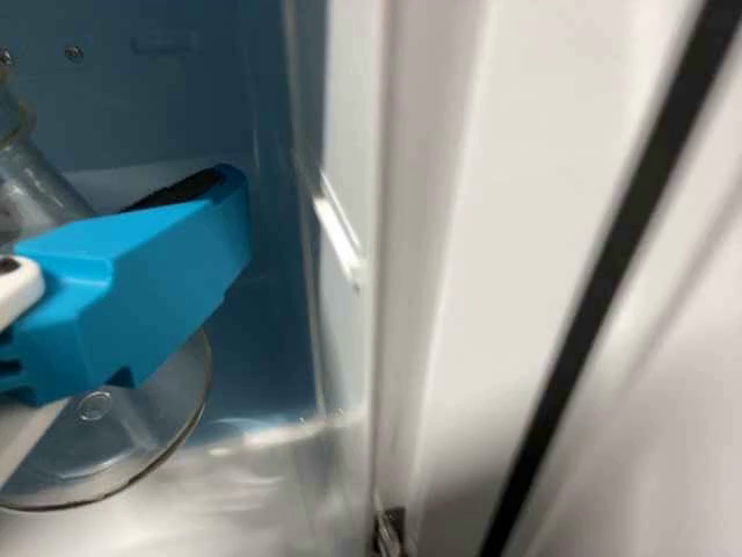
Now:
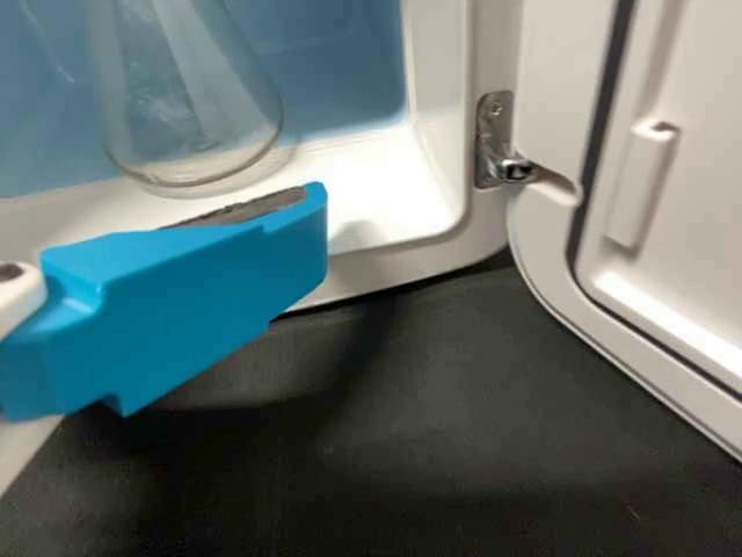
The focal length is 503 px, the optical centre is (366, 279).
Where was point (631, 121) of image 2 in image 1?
out of view
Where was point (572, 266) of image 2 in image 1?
out of view
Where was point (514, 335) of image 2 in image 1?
out of view
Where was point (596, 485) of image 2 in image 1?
out of view
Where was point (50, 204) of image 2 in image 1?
out of view
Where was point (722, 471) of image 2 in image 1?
out of view
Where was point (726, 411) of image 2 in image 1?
out of view
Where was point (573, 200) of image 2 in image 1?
out of view
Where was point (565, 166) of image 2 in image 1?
out of view
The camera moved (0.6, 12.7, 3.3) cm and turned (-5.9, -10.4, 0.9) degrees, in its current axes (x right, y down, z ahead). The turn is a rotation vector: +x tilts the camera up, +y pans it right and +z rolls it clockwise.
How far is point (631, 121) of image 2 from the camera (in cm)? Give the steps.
In image 1: out of view, so can't triangulate
Depth ~ 12.1 cm
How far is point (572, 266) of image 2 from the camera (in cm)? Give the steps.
In image 1: out of view, so can't triangulate
Depth ~ 16.0 cm
